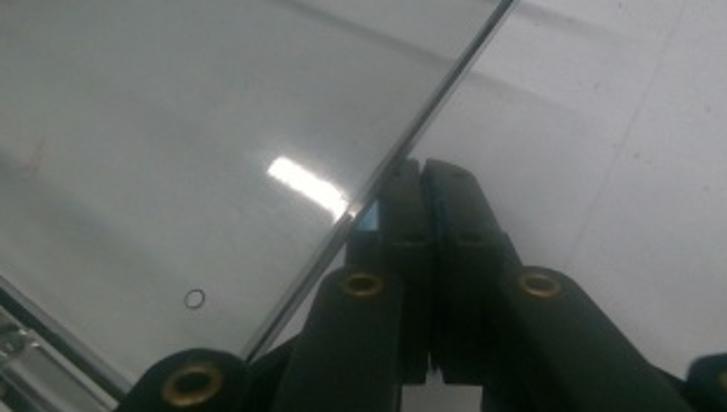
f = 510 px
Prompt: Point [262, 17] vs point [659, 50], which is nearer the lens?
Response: point [659, 50]

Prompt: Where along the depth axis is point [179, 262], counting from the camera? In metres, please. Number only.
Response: 0.125

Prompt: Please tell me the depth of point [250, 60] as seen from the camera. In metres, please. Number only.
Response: 0.154

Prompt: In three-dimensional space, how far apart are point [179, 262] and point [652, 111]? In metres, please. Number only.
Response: 0.125

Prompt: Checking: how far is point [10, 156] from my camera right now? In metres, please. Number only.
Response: 0.147

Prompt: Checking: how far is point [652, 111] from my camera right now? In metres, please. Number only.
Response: 0.128

